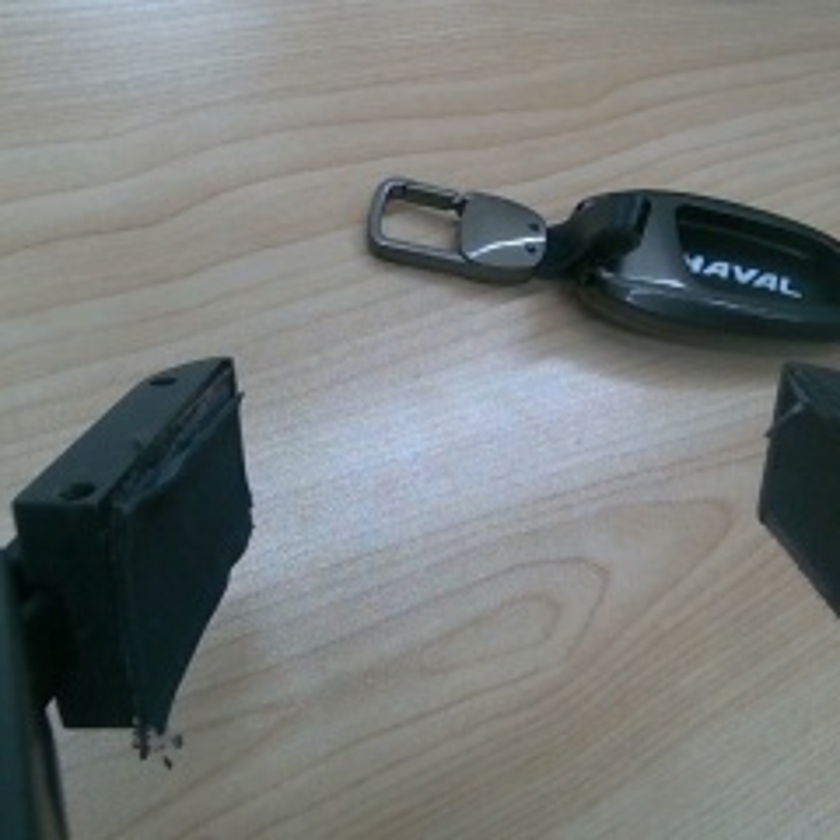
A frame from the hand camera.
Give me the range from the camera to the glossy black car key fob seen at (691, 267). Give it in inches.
Approx. 7.1 inches.
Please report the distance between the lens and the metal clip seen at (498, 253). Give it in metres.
Approx. 0.178 metres.
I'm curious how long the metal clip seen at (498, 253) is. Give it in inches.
Approx. 1.7 inches.
